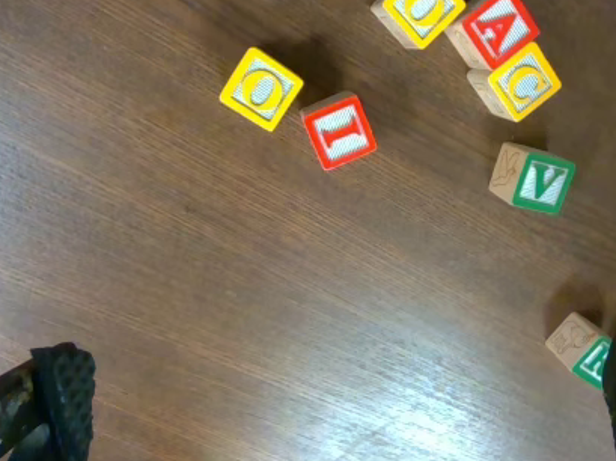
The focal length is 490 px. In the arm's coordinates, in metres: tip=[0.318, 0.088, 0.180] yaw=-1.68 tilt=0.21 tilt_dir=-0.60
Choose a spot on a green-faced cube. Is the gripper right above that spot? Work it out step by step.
Green-faced cube: at (586, 350)
Spot straight below the gripper: (299, 165)
Offset right in the image ≈ 0.187 m
Offset up in the image ≈ -0.123 m
Image right, in the arm's axes = (cos(yaw), sin(yaw)) = (cos(-1.68), sin(-1.68)) = (-0.109, -0.994)
Image up, in the arm's axes = (-sin(yaw), cos(yaw)) = (0.994, -0.109)
Move = offset right · image right + offset up · image up = 0.187 · (-0.109, -0.994) + (-0.123) · (0.994, -0.109) = (-0.143, -0.172) m
New position = tip + move = (0.318, 0.088) + (-0.143, -0.172) = (0.175, -0.084) m
Distance to move = √((-0.143)² + (-0.172)²) = 0.224 m
Lined up (within 0.02 m)? 0.224 ≥ 0.02, so no
